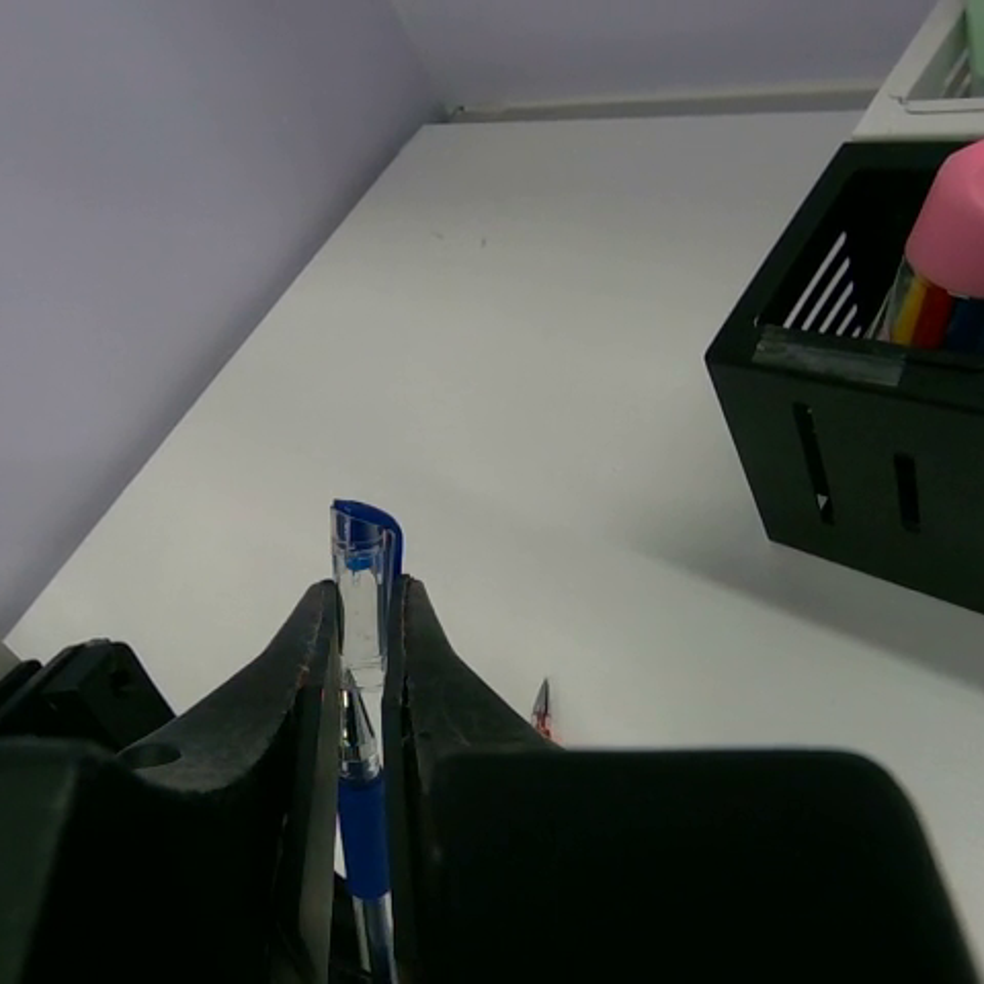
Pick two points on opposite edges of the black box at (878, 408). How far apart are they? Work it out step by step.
Physical span ≈ 16.3 cm
Edge pixels: (878, 144), (878, 575)
Span in the image = 575 - 144 = 431 px
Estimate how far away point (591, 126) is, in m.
0.622
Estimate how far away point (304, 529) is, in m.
0.527
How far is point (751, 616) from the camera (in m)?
0.349
